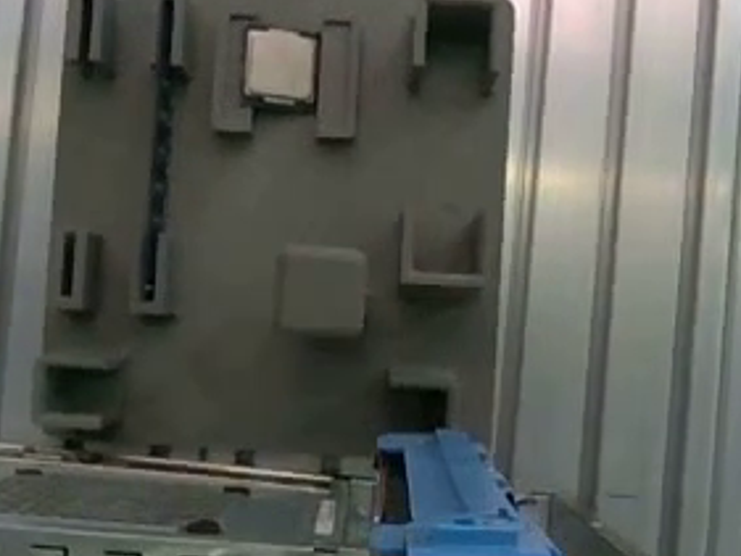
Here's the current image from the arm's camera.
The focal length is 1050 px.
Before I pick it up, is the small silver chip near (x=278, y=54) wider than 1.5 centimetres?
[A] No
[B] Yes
[B] Yes
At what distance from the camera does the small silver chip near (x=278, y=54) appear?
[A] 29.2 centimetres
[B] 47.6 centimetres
[B] 47.6 centimetres
